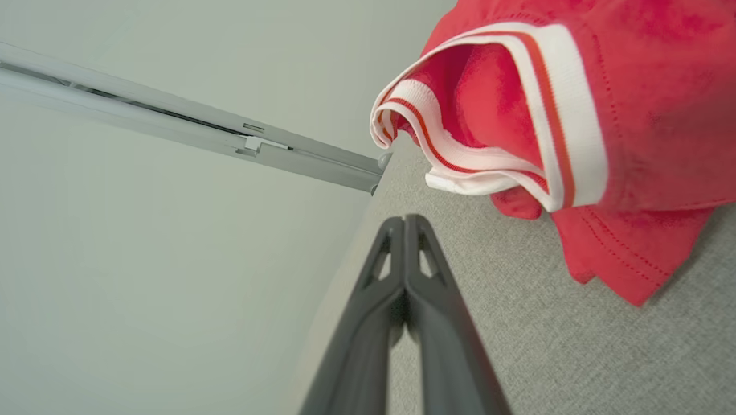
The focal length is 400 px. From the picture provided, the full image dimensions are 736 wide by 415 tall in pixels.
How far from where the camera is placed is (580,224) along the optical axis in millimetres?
170

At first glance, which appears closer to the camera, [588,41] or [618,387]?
[588,41]

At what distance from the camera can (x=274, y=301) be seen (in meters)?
0.924

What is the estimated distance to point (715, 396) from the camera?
5.21 inches

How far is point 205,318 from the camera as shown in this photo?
91.2cm

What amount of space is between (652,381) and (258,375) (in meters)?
1.046

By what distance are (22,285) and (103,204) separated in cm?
24.9

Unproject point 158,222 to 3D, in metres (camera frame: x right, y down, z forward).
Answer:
(-0.392, 0.027, 0.763)

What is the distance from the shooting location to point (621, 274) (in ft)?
0.504

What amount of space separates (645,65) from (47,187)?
2.791 ft

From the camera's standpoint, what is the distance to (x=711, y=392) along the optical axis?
0.439 feet

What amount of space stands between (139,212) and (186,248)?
11.2cm

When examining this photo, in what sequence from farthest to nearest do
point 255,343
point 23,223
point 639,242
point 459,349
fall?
point 255,343
point 23,223
point 639,242
point 459,349

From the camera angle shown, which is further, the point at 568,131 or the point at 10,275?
the point at 10,275

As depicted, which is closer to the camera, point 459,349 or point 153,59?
point 459,349

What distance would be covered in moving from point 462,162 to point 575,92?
0.299 feet

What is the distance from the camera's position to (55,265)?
0.769m

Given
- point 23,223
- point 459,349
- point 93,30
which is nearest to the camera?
point 459,349

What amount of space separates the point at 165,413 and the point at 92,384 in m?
0.199

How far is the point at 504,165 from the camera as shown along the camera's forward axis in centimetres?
18.0

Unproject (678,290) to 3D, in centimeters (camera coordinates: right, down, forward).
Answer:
(12.3, 3.3, 15.0)

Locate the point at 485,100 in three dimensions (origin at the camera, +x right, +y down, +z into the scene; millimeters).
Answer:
(54, -49, 178)

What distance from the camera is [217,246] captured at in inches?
32.11
